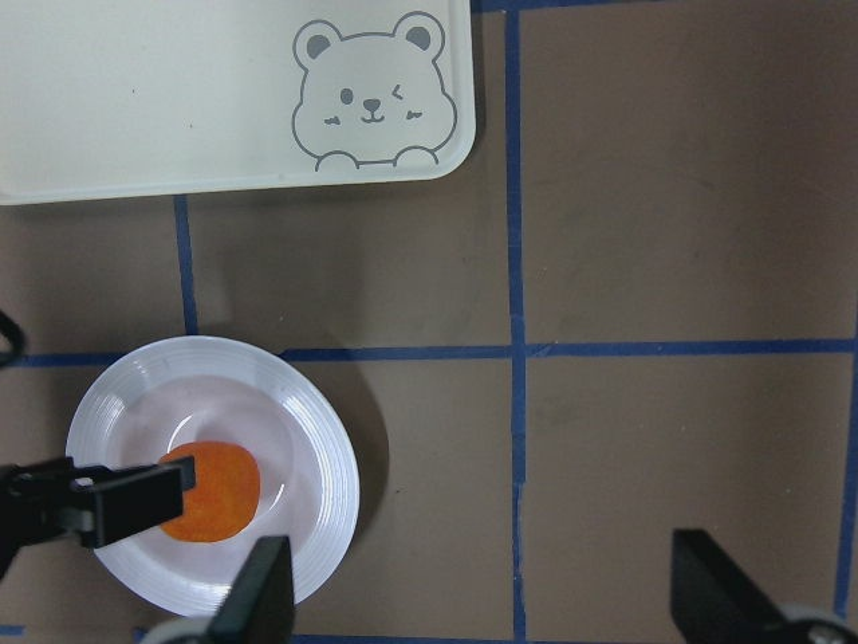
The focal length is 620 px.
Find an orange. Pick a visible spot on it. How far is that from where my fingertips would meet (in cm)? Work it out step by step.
Where the fingertips would meet: pixel (477, 546), depth ≈ 16.0 cm
Orange: pixel (221, 503), depth ≈ 42.7 cm
Forward = object depth − fingertip depth = 42.7 − 16.0 = 26.7 cm
Right of the fingertips ≈ -15.6 cm
Down from the fingertips ≈ 6.7 cm
Total distance = √(forward² + right² + down²) = √(26.7² + (-15.6)² + 6.7²) = 31.6 cm
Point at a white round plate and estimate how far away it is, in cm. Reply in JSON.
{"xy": [180, 389], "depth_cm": 46.1}
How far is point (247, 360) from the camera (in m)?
0.443
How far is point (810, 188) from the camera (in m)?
0.419
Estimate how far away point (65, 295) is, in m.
0.481
